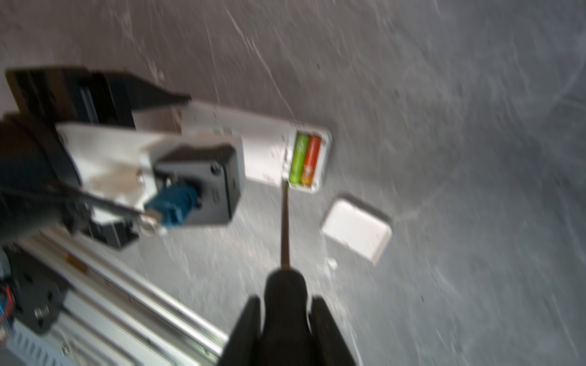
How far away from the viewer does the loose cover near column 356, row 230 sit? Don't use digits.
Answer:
twenty-one centimetres
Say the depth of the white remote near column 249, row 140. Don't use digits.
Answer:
twenty centimetres
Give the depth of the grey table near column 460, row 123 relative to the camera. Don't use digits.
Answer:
twenty centimetres
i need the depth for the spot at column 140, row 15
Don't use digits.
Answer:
twenty-three centimetres
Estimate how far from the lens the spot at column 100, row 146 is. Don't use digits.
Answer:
eleven centimetres
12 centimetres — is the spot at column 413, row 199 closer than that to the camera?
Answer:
no
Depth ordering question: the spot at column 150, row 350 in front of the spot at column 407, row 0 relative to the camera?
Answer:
no
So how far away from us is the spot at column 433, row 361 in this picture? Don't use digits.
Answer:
twenty-two centimetres
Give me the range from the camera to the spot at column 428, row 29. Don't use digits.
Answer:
twenty centimetres
